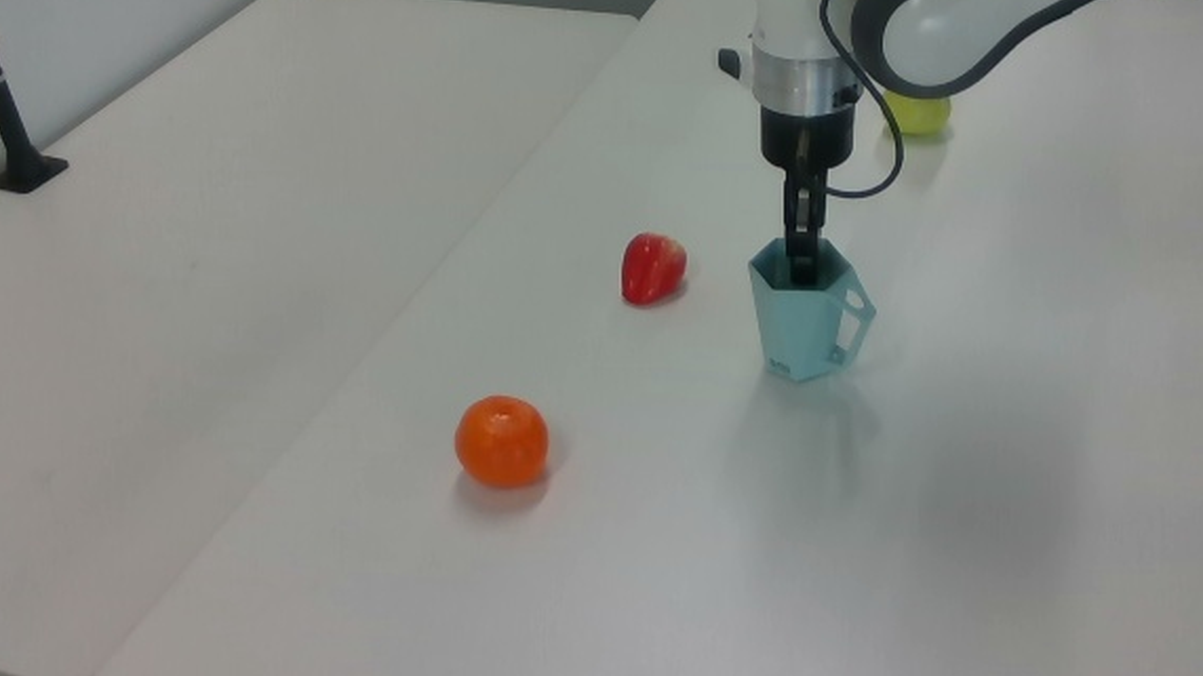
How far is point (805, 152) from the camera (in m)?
1.006
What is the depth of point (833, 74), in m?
0.961
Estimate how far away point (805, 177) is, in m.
1.019
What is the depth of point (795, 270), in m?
1.099
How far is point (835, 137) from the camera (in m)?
1.003
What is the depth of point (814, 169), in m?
1.014
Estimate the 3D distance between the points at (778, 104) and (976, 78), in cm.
16.9
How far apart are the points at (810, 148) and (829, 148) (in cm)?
1.5
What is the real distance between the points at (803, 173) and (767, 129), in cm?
4.5
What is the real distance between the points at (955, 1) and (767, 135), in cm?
22.7
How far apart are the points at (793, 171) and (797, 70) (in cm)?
9.2
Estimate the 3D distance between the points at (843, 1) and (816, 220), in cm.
20.6
